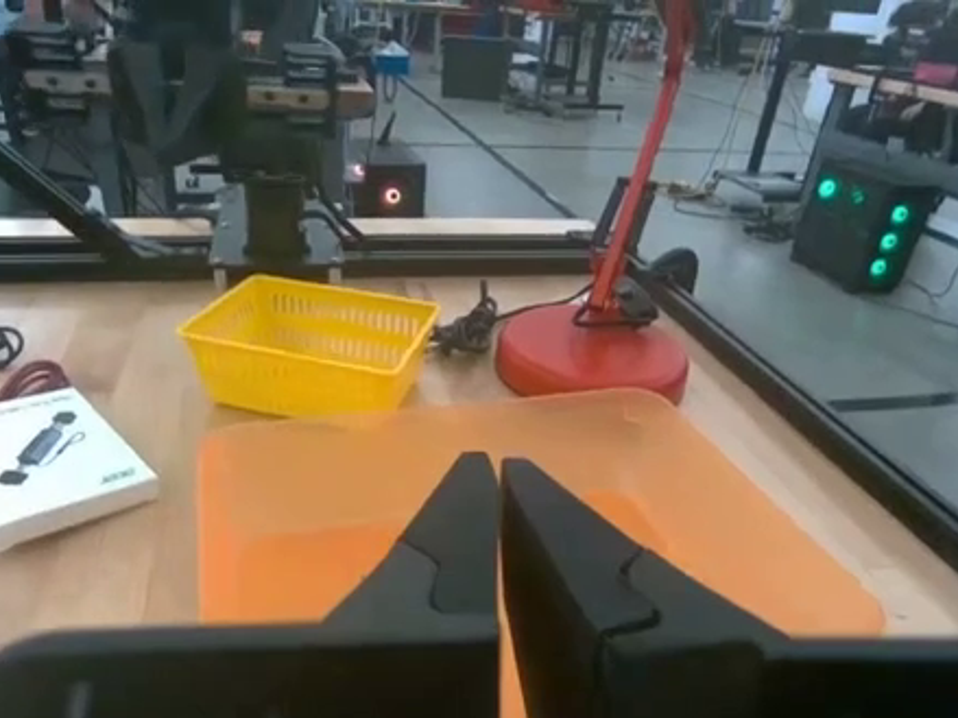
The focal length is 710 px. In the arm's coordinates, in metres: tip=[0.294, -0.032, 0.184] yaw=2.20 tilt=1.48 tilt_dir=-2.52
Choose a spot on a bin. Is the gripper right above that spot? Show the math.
Bin: pixel (703, 542)
Spot straight below the gripper: below the image
Gap right in the image: about 0.137 m
Gap up in the image: about 0.208 m
Image right, in the arm's axes = (cos(yaw), sin(yaw)) = (cos(2.20), sin(2.20)) = (-0.589, 0.808)
Image up, in the arm's axes = (-sin(yaw), cos(yaw)) = (-0.808, -0.589)
Move = gap right * image right + gap up * image up = 0.137 * (-0.589, 0.808) + 0.208 * (-0.808, -0.589) = (-0.249, -0.012) m
New position = tip + move = (0.294, -0.032) + (-0.249, -0.012) = (0.045, -0.044) m
Length of the move = sqrt((-0.249)^2 + (-0.012)^2) = 0.249 m
Lined up (within 0.02 m)? 0.249 >= 0.02, so no
